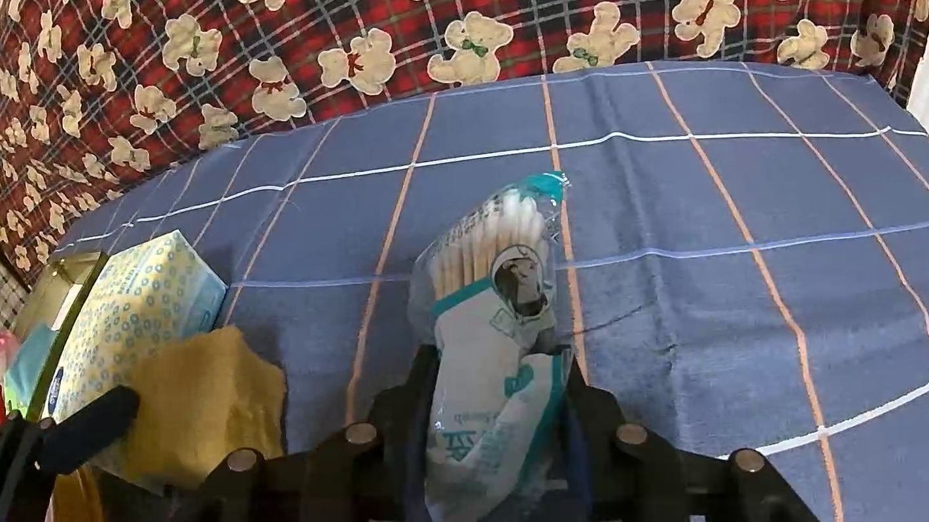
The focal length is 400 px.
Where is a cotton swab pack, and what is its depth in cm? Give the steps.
Location: (481, 285)
Endpoints: (440, 359), (567, 358)
Span in the image = sqrt((567 - 440)^2 + (359 - 358)^2) = 127 px
Actual span ≈ 3.1 cm
Depth = focal length * actual span / span in the image = 400 * 3.1 / 127 = 9.8 cm
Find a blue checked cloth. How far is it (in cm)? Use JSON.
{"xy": [783, 276], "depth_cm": 14.2}
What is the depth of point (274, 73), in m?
0.29
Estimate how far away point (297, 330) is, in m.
0.17
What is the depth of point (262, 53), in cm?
27.6
